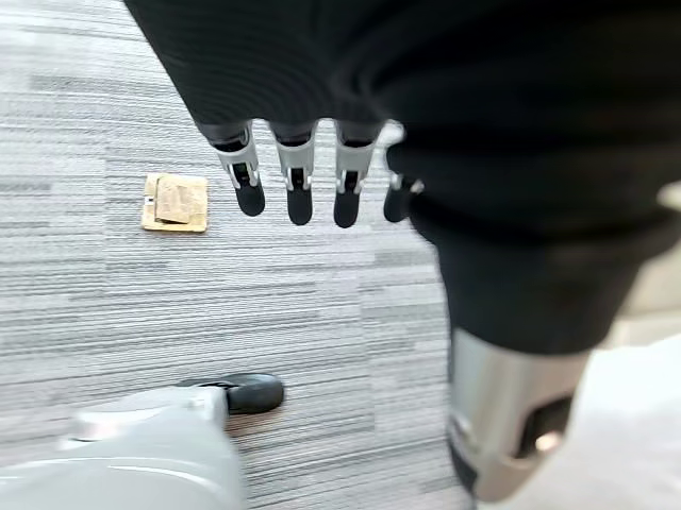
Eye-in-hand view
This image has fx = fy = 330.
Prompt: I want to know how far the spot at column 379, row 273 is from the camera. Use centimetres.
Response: 69.9 centimetres

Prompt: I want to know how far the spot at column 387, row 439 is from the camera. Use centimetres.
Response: 64.2 centimetres

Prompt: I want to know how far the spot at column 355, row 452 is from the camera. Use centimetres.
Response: 62.0 centimetres

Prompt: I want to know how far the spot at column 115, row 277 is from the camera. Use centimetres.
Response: 55.2 centimetres

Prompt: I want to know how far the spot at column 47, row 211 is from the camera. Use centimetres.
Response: 53.8 centimetres

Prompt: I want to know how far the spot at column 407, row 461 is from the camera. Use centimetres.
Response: 64.5 centimetres

